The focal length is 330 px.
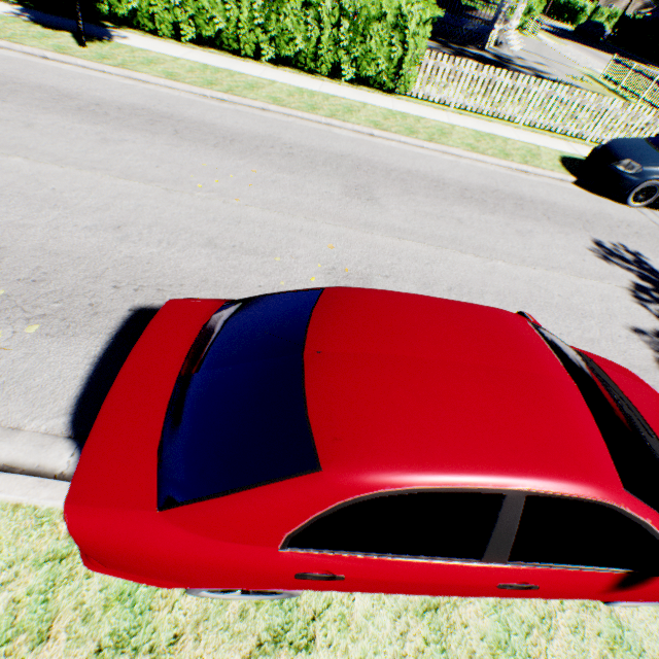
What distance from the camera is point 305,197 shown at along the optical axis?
597 cm

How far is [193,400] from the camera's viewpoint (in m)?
1.86

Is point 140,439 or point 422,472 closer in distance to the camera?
point 422,472

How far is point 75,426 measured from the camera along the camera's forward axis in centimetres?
290

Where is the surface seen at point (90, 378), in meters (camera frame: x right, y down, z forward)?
(-2.32, 0.47, 3.19)

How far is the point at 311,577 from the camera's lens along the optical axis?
161cm

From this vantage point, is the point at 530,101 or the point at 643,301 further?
the point at 530,101

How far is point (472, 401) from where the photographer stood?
1.75 metres

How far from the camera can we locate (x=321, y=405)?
5.39 feet

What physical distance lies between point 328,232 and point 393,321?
369cm

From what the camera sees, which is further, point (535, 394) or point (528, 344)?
point (528, 344)

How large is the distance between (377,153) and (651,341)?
639cm

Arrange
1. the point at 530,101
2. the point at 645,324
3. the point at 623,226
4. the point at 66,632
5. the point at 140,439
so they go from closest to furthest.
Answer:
the point at 140,439, the point at 66,632, the point at 645,324, the point at 623,226, the point at 530,101

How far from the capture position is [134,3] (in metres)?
9.84

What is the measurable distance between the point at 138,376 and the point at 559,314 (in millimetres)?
5682

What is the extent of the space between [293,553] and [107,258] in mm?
4205

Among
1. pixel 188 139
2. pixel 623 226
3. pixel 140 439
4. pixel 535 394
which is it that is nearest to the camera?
pixel 140 439

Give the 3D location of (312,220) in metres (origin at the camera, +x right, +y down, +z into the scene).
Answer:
(-0.28, -1.82, 5.52)

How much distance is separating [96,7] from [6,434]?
13824 millimetres

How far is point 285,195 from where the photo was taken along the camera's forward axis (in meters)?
5.89

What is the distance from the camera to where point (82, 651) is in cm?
201

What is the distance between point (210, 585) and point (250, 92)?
10.3 meters

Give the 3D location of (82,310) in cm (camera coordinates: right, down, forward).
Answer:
(-273, -21, 365)
